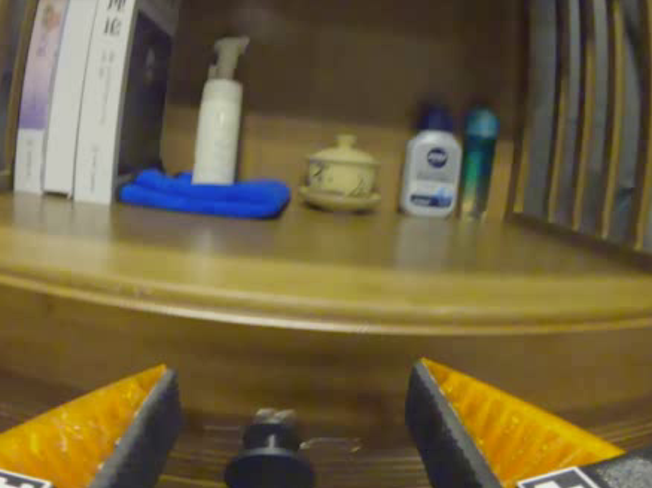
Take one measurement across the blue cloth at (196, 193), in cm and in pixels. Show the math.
Actual span ≈ 14.4 cm
Opposite edges: (124, 186), (287, 202)
Span in pixels = √((287 − 124)² + (202 − 186)²) = 164 px
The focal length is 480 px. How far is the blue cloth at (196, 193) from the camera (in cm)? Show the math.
Distance = focal length × actual span ÷ span in pixels = 480 × 14.4 ÷ 164 = 42.1 cm
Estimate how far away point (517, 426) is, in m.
0.097
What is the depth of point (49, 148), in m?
0.387
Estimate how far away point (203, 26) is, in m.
0.528
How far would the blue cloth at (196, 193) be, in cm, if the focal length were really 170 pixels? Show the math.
Distance = focal length × actual span ÷ span in pixels = 170 × 14.4 ÷ 164 = 14.9 cm
